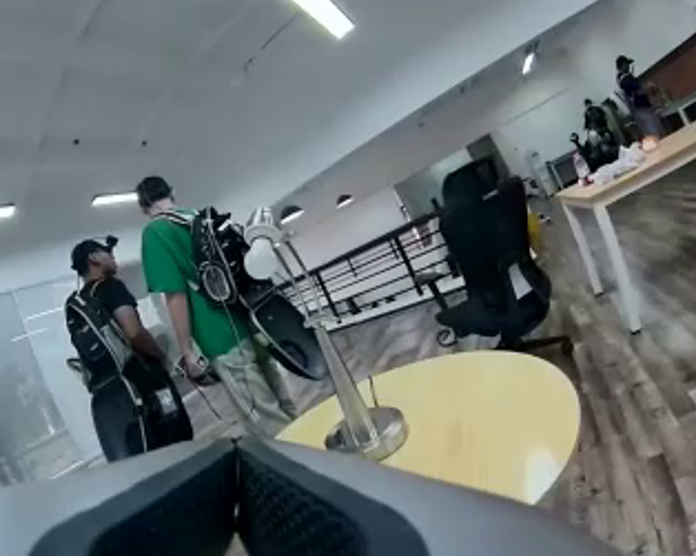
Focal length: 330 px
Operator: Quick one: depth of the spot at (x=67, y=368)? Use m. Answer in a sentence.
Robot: The camera is separated from the spot at (x=67, y=368) by 3.11 metres.
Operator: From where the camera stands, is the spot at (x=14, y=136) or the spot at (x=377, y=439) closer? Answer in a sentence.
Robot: Comparing the spot at (x=14, y=136) with the spot at (x=377, y=439), the nearer to the camera is the spot at (x=377, y=439).
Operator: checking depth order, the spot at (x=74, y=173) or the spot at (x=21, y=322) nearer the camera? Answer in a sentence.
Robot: In the comparison between the spot at (x=74, y=173) and the spot at (x=21, y=322), the closer to the camera is the spot at (x=21, y=322).
